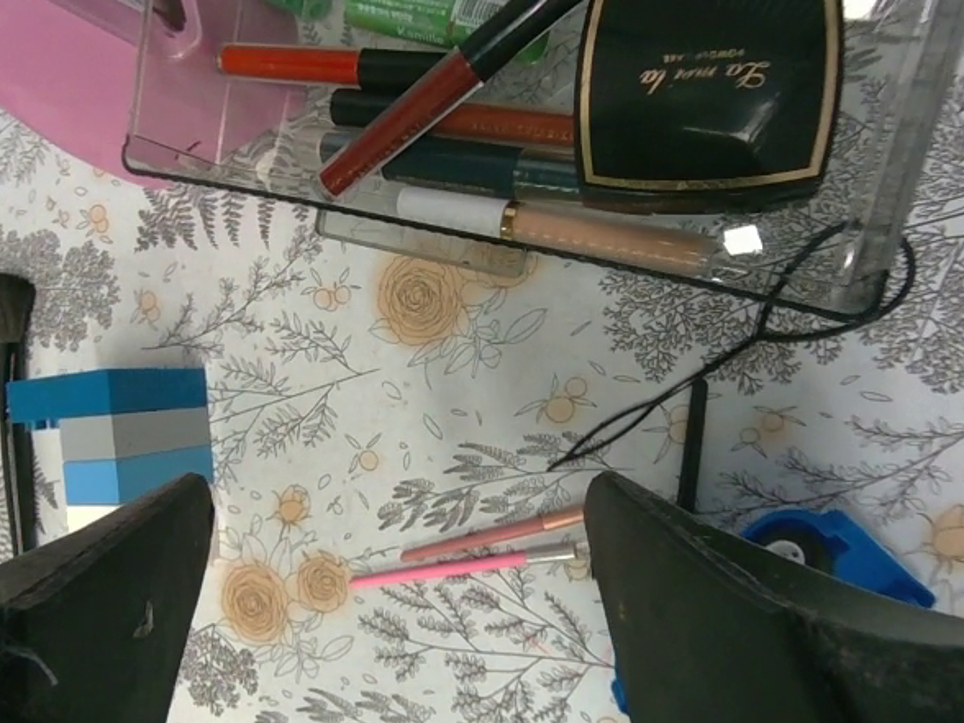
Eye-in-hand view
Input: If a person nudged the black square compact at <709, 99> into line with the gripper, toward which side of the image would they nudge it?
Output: left
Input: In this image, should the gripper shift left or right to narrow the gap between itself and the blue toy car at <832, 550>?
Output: right
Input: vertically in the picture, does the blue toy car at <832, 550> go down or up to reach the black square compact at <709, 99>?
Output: up
